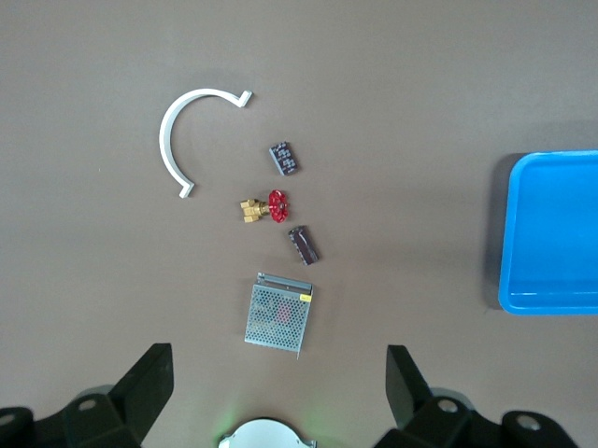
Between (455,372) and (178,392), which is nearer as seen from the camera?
(455,372)

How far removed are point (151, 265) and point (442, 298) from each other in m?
0.516

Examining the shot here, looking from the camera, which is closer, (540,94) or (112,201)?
(540,94)

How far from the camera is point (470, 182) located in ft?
1.888

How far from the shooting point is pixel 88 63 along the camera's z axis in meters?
0.569

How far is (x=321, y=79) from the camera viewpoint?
0.553 m

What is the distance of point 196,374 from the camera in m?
0.696

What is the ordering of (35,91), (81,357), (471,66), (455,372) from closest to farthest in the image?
1. (471,66)
2. (35,91)
3. (455,372)
4. (81,357)

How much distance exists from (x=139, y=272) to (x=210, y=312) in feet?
0.482

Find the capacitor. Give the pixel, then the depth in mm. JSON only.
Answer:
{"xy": [304, 245], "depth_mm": 594}

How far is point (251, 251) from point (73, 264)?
13.11 inches

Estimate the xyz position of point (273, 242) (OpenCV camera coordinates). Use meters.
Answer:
(-0.049, 0.024, 0.622)

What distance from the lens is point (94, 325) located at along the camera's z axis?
0.684 metres

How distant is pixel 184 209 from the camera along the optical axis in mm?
617

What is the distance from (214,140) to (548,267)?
59.2 centimetres

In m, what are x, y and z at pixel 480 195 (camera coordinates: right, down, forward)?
(0.287, -0.052, 0.579)

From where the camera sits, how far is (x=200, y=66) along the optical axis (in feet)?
1.835

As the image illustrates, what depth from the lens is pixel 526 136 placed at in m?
0.553
